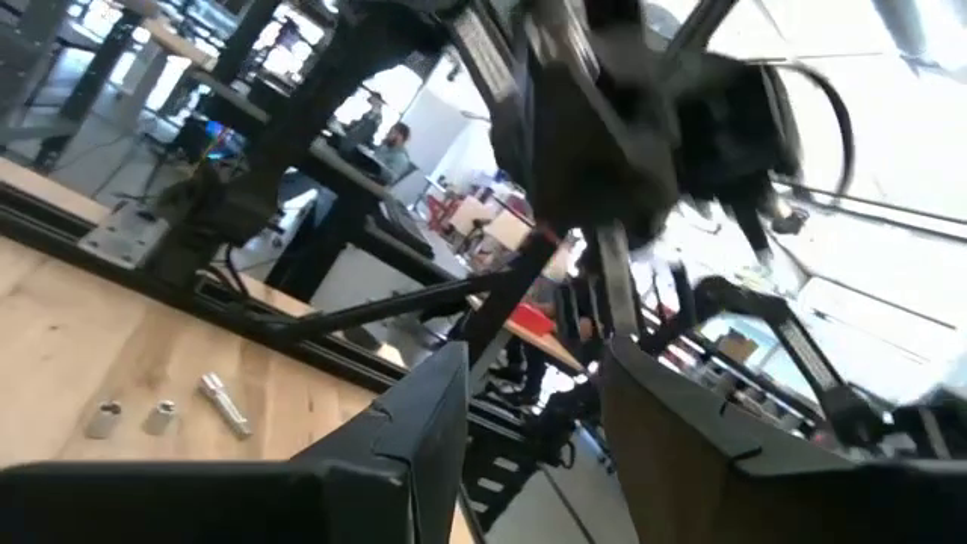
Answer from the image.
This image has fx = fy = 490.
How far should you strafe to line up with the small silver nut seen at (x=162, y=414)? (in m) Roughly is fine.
left: 0.26 m
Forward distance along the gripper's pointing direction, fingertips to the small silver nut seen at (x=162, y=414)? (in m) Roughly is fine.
0.21 m
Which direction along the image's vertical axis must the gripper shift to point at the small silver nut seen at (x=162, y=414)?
down
